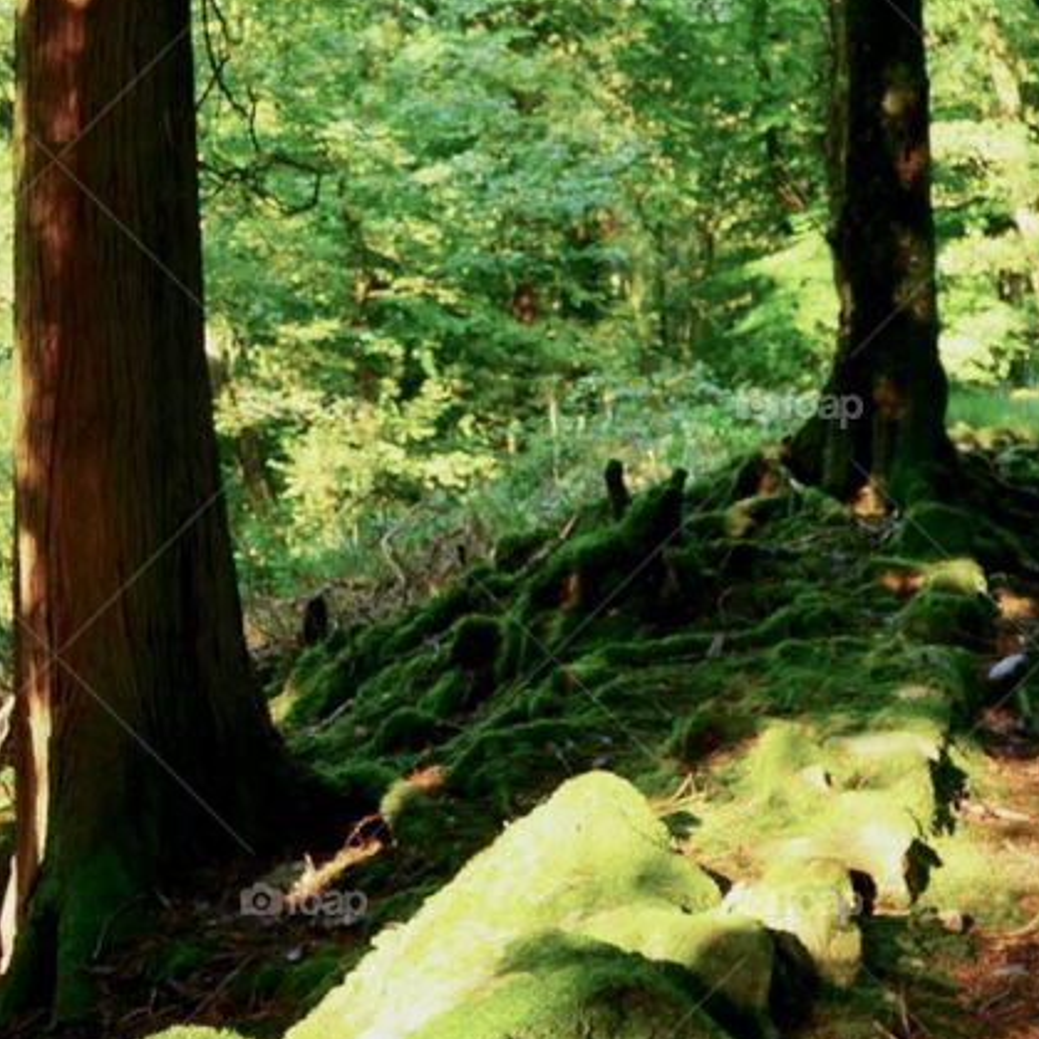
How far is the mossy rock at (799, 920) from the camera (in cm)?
405.1
